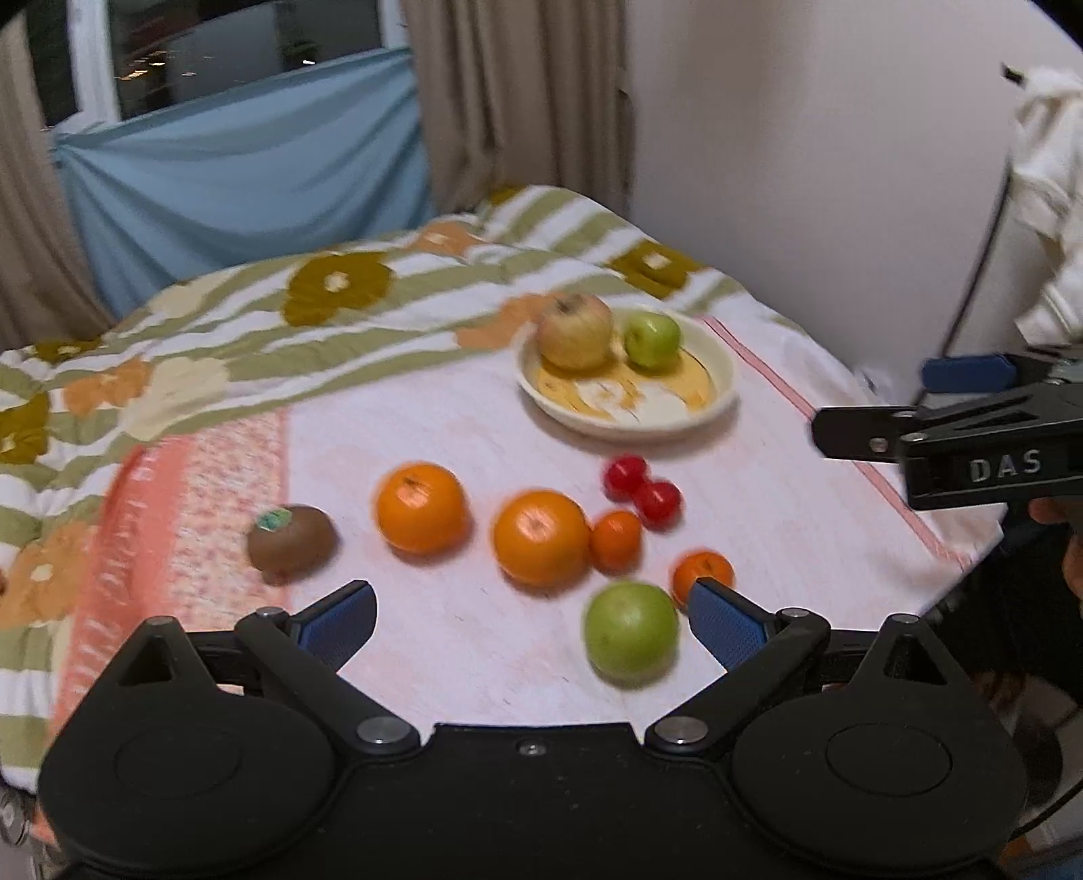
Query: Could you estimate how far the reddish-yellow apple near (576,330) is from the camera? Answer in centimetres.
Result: 41.0 cm
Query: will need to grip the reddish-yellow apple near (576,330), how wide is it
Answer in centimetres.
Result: 6.4 cm
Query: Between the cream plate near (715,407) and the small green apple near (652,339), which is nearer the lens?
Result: the cream plate
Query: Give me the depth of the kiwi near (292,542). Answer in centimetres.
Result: 29.6 cm
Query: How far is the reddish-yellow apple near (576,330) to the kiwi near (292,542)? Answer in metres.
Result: 0.275 m
